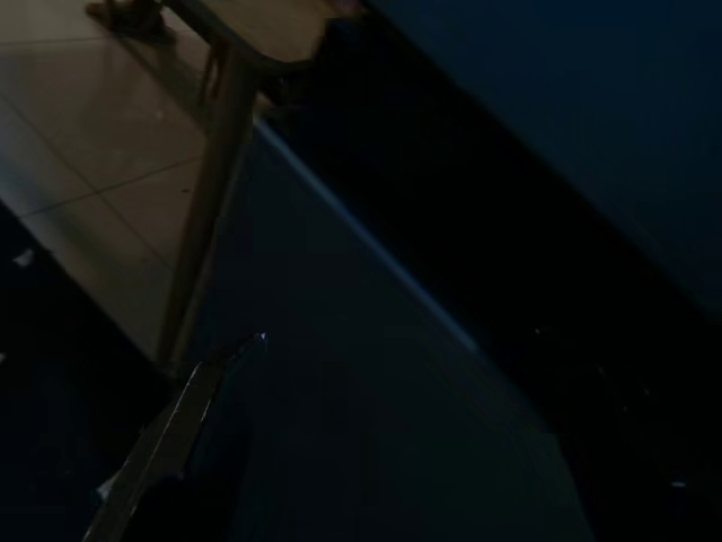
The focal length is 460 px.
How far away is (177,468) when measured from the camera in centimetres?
6.5

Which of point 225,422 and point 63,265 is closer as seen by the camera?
point 225,422

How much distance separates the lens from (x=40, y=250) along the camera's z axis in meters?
0.992

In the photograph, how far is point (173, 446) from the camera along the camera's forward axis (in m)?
0.068

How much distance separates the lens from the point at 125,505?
2.39 inches

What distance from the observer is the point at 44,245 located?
1.007 metres

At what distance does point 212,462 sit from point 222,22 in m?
0.453

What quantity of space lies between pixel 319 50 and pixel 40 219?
3.720ft

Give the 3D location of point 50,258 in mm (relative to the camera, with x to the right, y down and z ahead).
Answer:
(-687, -8, 993)

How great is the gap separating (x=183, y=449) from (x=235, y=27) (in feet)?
1.494

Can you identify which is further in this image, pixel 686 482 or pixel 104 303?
pixel 104 303

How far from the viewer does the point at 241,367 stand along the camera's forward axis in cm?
9.2

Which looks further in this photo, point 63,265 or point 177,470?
point 63,265

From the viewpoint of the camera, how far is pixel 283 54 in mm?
451

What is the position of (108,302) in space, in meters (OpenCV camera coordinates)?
(-0.560, 0.089, 0.998)

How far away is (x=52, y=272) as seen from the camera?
0.976 meters

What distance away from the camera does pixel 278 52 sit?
44.7cm

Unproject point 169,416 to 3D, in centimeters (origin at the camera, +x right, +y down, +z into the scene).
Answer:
(-3.2, 2.6, 7.5)

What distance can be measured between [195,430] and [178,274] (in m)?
0.783
